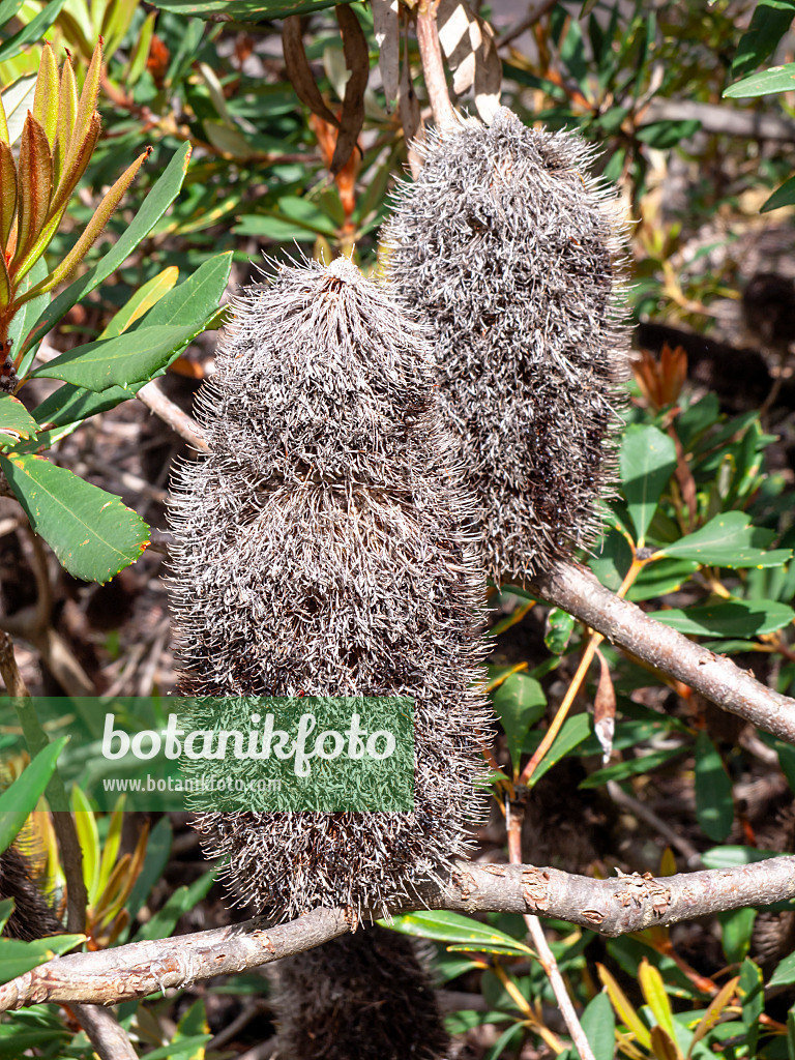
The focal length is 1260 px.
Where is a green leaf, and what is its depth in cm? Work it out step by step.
Location: (120, 247)
Endpoints: (25, 351), (189, 145)
Span in the image = sqrt((189 - 25)^2 + (351 - 145)^2) = 263 px
Actual span ≈ 5.9 cm
Depth = focal length * actual span / span in the image = 1260 * 5.9 / 263 = 28.3 cm
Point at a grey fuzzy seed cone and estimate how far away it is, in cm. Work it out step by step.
Location: (335, 577)
Endpoints: (308, 264), (361, 906)
Span in the image = sqrt((361 - 308)^2 + (906 - 264)^2) = 644 px
Actual span ≈ 13.4 cm
Depth = focal length * actual span / span in the image = 1260 * 13.4 / 644 = 26.2 cm
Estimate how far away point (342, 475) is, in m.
0.256
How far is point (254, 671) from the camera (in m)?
0.260
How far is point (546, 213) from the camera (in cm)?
30.0
